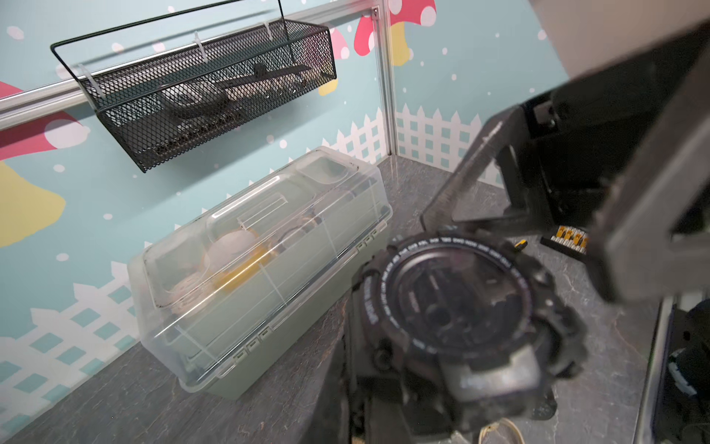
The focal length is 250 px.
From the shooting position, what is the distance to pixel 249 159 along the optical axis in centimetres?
61.3

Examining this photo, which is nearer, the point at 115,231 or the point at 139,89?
the point at 139,89

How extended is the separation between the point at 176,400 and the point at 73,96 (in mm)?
480

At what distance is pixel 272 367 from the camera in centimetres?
43.9

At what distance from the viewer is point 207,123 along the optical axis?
37.6 cm

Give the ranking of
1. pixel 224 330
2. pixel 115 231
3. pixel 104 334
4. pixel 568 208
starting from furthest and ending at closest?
1. pixel 104 334
2. pixel 115 231
3. pixel 224 330
4. pixel 568 208

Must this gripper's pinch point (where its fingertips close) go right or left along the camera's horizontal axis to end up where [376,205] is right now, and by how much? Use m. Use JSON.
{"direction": "right", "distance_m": 0.036}

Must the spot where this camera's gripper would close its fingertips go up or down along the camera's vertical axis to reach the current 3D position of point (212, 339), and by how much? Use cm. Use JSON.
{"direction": "down", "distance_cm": 10.2}

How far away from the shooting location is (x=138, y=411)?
1.409 ft

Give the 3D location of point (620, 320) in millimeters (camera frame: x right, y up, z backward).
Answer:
(417, -157, -394)

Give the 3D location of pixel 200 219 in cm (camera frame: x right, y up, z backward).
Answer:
(-26.9, -0.6, -42.2)

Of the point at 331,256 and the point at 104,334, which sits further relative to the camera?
the point at 104,334

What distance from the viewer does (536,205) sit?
127 millimetres

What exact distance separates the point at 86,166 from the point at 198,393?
0.412 metres

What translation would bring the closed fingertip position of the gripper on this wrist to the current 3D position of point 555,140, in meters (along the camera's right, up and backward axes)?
(0.097, 0.085, -0.027)

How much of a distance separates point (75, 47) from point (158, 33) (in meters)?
0.111

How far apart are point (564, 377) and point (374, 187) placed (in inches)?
15.71

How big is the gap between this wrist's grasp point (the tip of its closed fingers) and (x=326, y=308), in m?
0.406

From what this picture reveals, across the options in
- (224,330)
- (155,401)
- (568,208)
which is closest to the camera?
(568,208)

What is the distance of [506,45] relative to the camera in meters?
0.544

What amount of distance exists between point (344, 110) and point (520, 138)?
0.700 meters

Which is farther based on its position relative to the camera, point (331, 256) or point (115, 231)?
point (115, 231)

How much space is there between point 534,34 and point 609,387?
23.07 inches

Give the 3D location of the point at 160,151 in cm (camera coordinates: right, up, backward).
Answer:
(-27.6, 8.4, -34.5)

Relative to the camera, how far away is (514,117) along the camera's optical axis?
0.397ft

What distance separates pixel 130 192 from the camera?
1.553 ft

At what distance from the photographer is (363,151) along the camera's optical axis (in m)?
0.877
